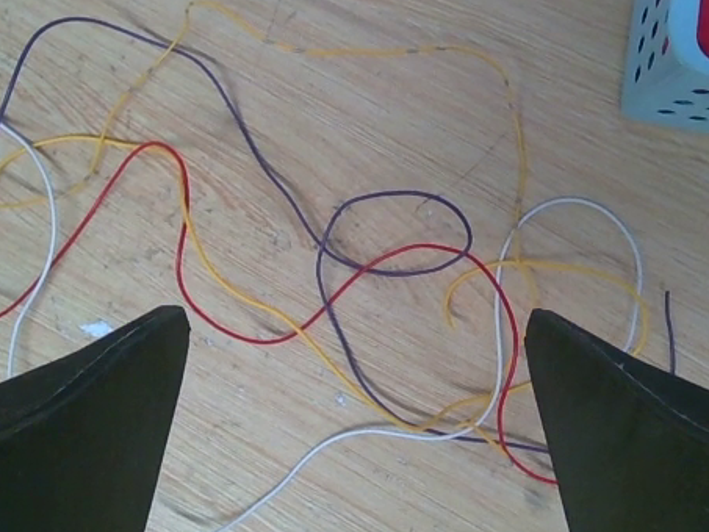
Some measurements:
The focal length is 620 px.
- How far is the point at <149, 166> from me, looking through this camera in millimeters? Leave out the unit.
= 305
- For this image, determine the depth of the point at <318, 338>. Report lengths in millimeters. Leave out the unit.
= 296
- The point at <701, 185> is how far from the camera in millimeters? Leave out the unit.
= 297
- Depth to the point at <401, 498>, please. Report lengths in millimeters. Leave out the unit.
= 289
